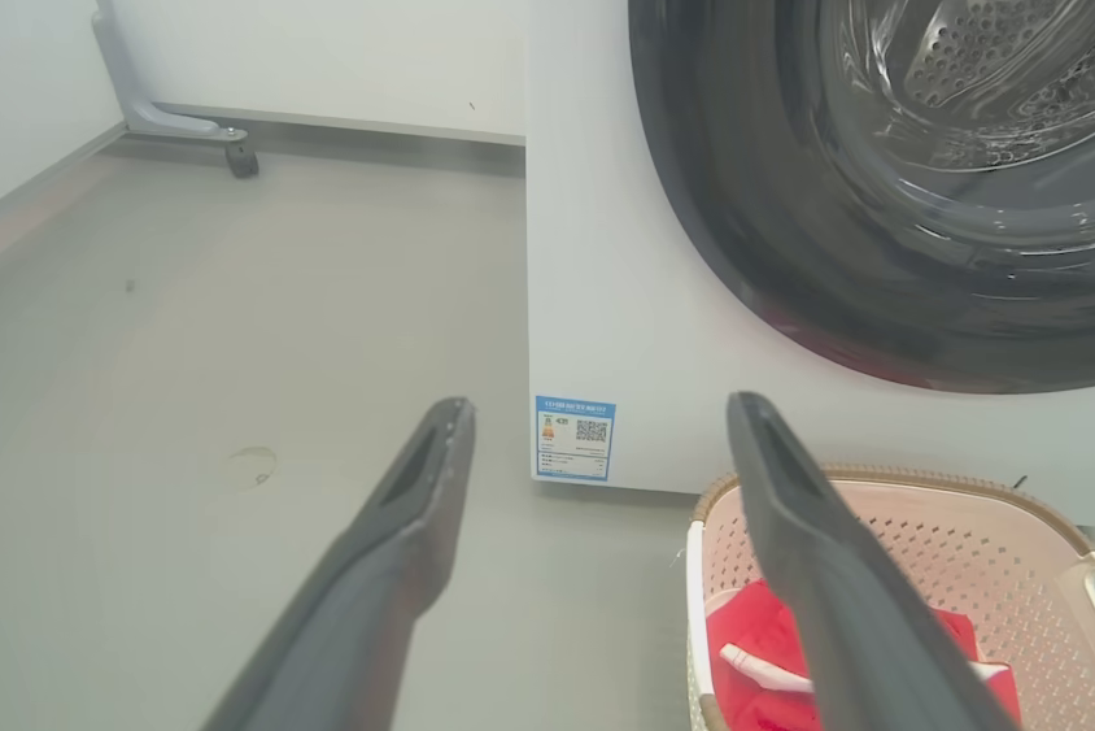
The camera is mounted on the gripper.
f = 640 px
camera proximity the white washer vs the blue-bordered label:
The white washer
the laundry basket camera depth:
489 millimetres
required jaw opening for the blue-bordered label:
66 millimetres
